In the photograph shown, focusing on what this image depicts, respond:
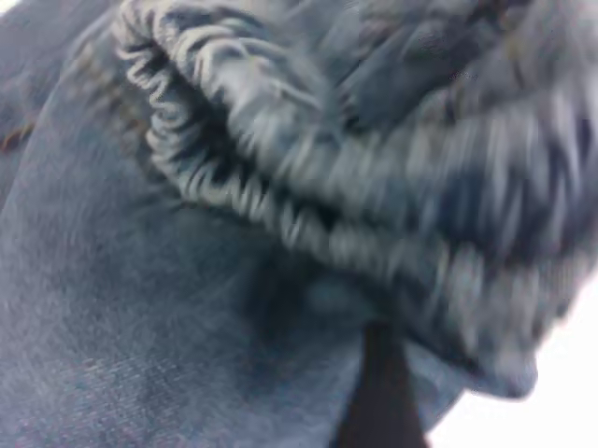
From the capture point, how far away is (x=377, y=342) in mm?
113

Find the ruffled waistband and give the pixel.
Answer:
(280, 187)
